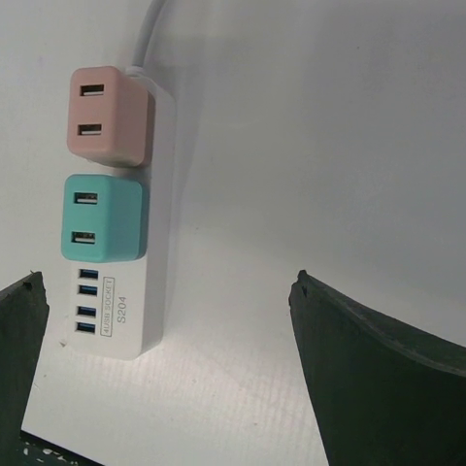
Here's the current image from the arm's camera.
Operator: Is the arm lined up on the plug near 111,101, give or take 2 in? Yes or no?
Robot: Yes.
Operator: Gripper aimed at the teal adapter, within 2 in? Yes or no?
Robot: Yes.
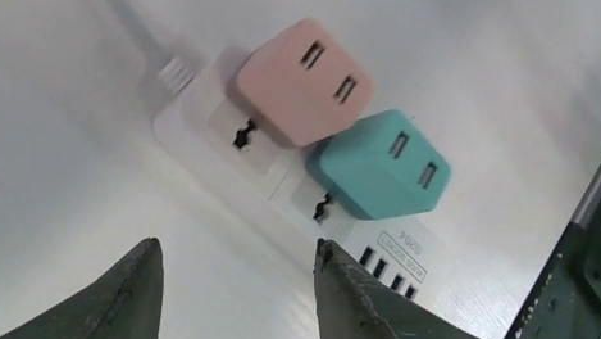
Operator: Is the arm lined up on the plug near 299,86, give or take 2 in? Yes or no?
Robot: Yes.
